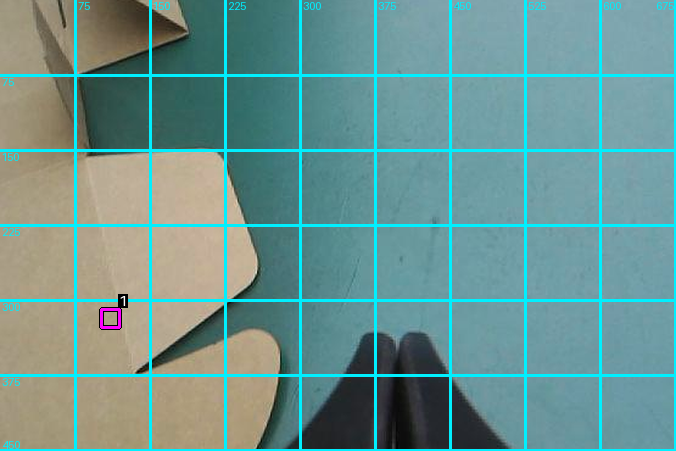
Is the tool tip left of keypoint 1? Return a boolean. false
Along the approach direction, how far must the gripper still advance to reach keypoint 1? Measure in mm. Approximately 272 mm.
